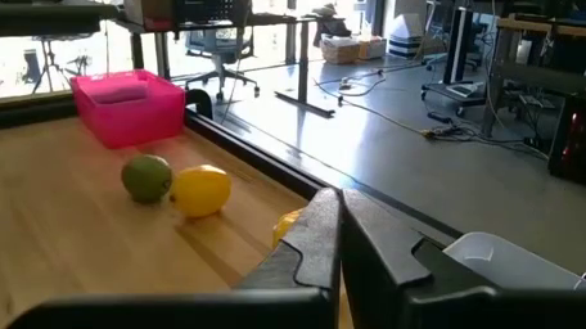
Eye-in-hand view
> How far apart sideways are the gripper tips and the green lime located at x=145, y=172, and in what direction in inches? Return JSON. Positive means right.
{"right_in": -7.1}
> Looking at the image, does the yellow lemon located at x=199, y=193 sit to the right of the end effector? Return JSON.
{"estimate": false}
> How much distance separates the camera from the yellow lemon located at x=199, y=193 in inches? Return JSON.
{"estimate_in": 16.0}
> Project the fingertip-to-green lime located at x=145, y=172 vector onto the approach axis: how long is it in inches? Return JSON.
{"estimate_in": 11.7}
